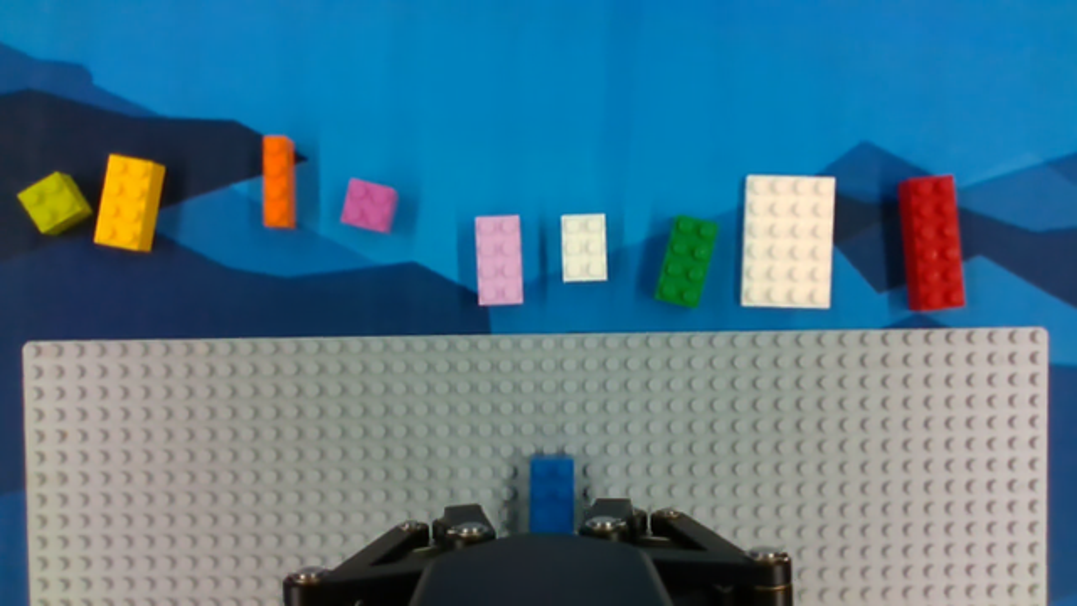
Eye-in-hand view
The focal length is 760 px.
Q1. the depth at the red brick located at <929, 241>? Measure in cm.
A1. 27.9 centimeters

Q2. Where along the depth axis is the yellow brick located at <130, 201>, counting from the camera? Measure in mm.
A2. 277 millimeters

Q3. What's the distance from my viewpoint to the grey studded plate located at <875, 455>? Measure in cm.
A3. 28.9 centimeters

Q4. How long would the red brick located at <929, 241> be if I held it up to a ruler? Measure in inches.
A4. 1.9 inches

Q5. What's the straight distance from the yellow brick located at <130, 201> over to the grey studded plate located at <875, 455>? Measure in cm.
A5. 29.1 centimeters

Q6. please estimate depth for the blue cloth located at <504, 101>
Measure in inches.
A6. 11.3 inches

